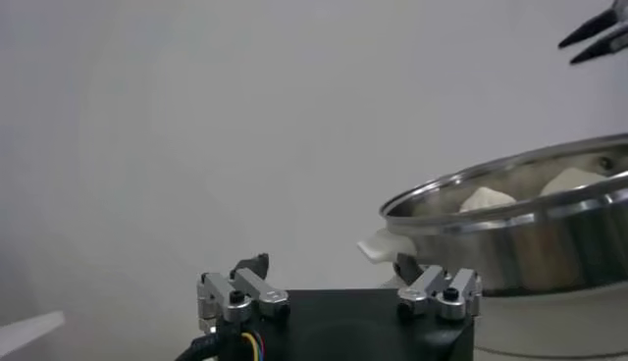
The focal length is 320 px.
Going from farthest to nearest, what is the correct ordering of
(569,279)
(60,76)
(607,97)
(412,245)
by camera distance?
(607,97) → (60,76) → (412,245) → (569,279)

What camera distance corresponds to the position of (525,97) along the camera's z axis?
0.694m

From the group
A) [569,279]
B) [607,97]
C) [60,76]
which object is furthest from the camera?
[607,97]

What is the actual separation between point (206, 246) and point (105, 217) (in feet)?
0.708

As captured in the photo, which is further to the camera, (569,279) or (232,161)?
(232,161)

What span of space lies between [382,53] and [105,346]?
84.7cm

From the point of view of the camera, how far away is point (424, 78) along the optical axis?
2.241ft

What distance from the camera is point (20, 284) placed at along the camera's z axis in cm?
66.0

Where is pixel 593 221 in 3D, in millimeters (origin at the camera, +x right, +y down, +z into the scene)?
(197, 25, 226)

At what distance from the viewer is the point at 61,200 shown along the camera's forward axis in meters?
0.658

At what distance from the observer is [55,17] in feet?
2.098

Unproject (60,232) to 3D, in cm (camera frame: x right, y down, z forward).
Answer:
(-52.3, 9.5, 66.0)

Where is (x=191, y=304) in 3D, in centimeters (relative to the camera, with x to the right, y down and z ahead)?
(-25.8, 25.0, 67.9)

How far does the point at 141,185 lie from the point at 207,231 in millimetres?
163

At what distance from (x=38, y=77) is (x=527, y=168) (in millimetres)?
898

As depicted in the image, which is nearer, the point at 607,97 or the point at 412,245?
the point at 412,245

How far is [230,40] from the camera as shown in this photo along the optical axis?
661 mm

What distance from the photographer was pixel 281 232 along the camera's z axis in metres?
0.681

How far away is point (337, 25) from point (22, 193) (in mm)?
731

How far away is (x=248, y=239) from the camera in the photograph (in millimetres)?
679

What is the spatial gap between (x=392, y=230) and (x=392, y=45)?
48.8cm

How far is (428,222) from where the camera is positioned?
28.9 cm
